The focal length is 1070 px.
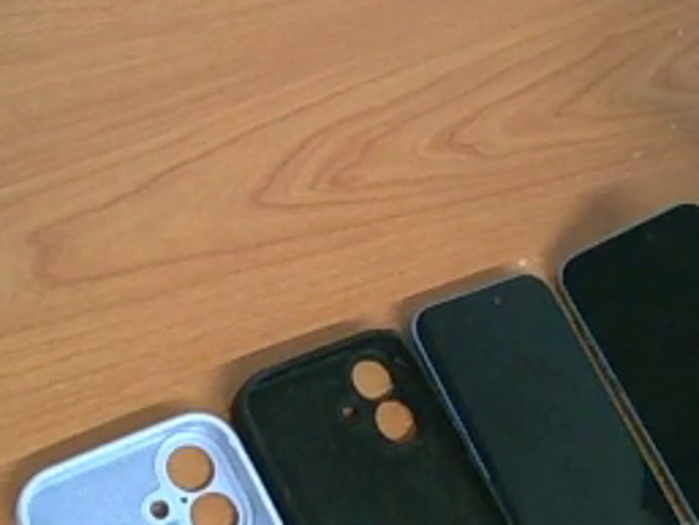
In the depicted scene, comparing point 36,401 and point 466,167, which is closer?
point 36,401

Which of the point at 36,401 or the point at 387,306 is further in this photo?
the point at 387,306

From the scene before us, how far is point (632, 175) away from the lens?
19.87 inches

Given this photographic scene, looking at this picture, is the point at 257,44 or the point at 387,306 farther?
the point at 257,44

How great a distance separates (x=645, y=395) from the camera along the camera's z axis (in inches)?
16.97

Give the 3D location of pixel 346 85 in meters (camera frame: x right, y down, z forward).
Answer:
(-0.001, -0.076, 0.462)

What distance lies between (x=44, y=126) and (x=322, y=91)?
121 millimetres

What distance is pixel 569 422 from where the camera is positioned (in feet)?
1.341

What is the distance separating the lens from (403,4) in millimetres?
501

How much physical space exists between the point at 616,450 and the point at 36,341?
0.220m

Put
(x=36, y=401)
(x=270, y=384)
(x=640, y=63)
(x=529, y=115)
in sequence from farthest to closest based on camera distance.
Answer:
(x=640, y=63) > (x=529, y=115) > (x=270, y=384) > (x=36, y=401)

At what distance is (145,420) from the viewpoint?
0.354 meters

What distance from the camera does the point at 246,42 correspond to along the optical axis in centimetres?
45.2

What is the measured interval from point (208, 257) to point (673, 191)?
239 millimetres

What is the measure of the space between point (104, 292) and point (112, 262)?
0.013 meters

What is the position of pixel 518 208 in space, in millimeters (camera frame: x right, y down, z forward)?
(73, -24, 466)

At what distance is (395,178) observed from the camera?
447 mm

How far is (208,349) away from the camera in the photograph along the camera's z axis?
375 mm

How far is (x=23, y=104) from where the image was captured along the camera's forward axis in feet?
1.291

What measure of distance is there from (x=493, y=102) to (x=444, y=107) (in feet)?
0.091

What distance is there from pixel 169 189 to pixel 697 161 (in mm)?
270

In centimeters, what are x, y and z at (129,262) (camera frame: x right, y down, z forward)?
(-7.9, 0.0, 38.0)

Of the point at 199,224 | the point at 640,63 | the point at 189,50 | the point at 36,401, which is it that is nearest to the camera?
the point at 36,401
